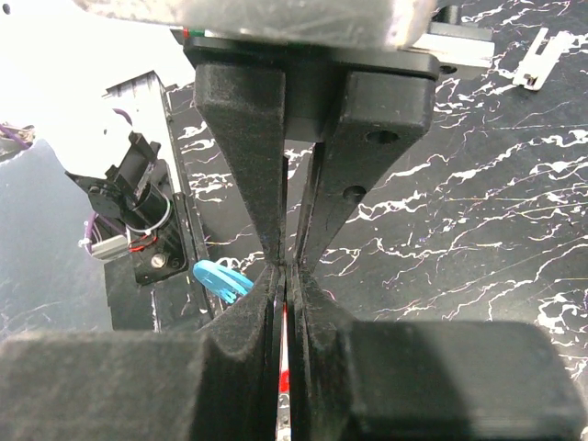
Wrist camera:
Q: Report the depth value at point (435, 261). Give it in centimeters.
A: 41.0 centimeters
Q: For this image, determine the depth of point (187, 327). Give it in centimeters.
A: 42.5 centimeters
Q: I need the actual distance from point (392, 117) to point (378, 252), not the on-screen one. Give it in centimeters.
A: 35.5 centimeters
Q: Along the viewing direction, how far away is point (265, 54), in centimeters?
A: 8.2 centimeters
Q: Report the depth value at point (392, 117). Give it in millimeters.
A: 85 millimeters
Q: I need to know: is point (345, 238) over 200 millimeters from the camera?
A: yep
